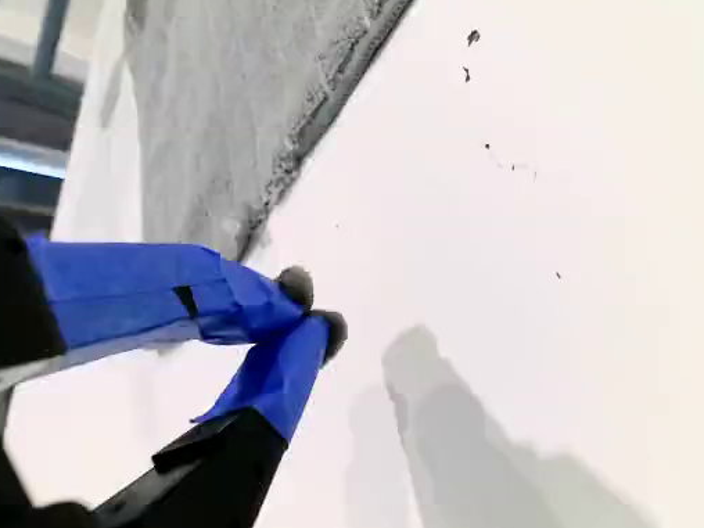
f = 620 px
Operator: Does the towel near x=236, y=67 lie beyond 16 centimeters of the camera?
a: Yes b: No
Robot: a
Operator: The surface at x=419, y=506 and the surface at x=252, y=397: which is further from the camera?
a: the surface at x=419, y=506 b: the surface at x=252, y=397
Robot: a
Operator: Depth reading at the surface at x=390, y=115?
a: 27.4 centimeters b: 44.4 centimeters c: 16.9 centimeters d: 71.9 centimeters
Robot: c
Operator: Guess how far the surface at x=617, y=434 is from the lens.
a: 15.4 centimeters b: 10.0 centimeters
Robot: b
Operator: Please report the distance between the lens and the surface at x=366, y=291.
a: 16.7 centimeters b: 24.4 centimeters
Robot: a
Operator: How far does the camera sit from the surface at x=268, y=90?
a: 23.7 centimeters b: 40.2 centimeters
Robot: a
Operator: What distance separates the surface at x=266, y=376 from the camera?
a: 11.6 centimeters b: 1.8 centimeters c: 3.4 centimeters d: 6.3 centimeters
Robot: a
